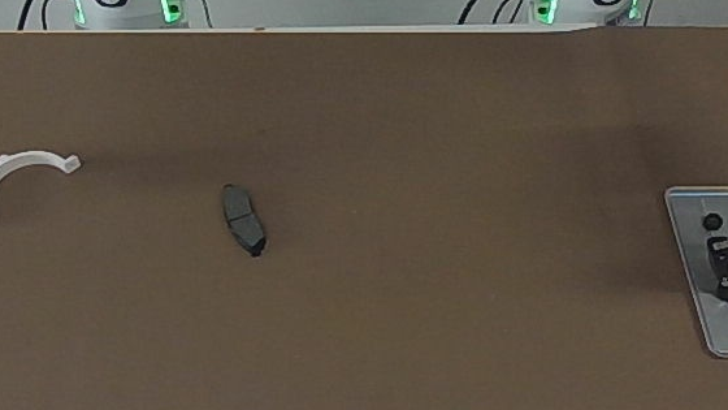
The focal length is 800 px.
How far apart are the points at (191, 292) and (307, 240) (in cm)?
15.8
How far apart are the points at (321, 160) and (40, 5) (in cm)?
67.2
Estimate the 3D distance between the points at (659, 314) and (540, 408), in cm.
19.7
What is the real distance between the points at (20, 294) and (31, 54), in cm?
41.7
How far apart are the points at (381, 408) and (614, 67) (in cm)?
63.8
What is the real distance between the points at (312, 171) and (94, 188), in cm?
29.2
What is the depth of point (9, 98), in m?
1.152
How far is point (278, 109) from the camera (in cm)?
115.4
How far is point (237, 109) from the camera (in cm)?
115.2
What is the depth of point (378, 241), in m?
1.023
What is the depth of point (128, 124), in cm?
113.3
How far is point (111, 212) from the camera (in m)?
1.043
